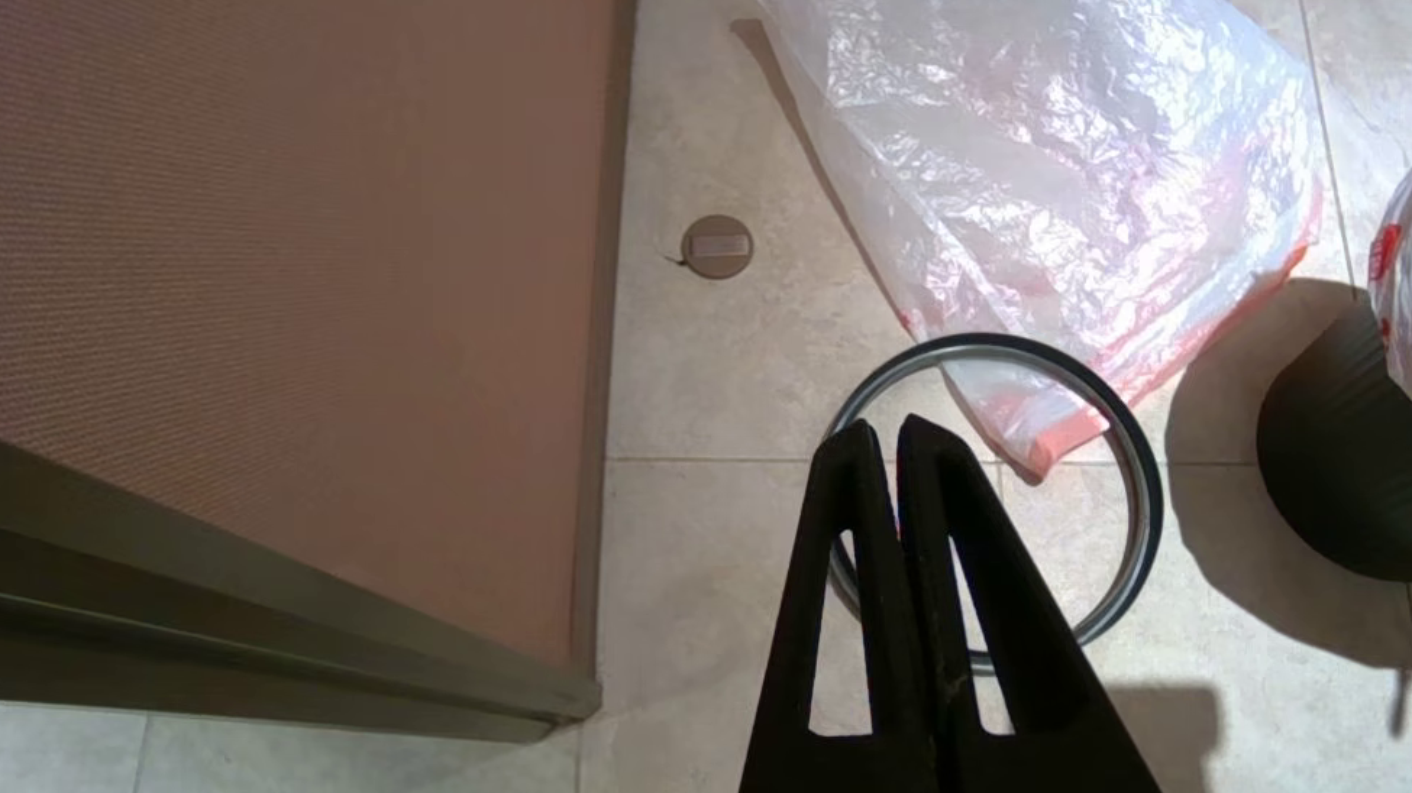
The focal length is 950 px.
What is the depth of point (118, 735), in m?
0.675
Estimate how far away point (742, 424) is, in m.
0.740
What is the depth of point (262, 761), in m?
0.668
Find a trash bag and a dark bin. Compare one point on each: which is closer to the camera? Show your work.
Trash bag: at (1057, 113), depth ≈ 78.4 cm
Dark bin: at (1392, 504), depth ≈ 60.1 cm
Comparison: 60.1 < 78.4
Closer to the camera: dark bin
